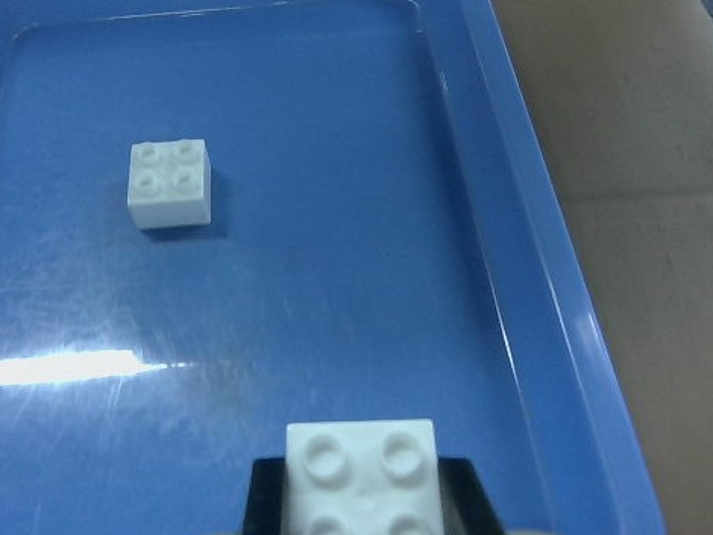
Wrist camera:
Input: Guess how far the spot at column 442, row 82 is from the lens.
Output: 34.2 cm
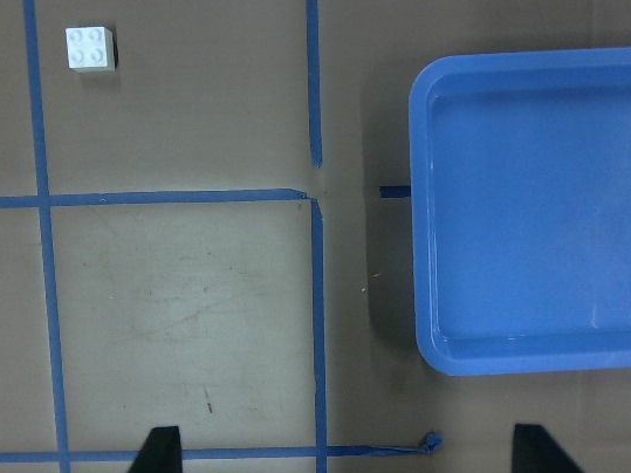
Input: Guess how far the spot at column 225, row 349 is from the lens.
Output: 49.5 cm
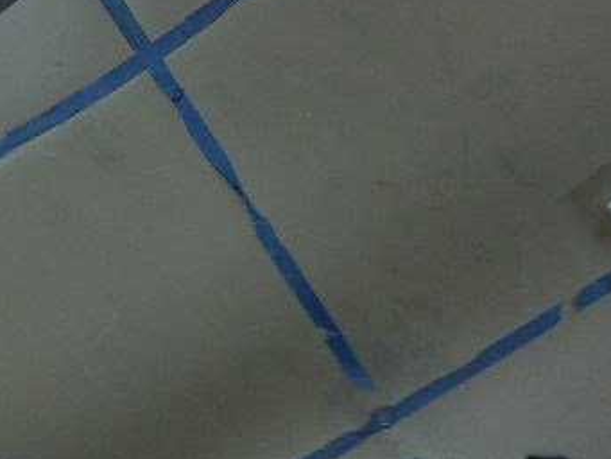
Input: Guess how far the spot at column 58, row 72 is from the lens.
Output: 41.9 cm
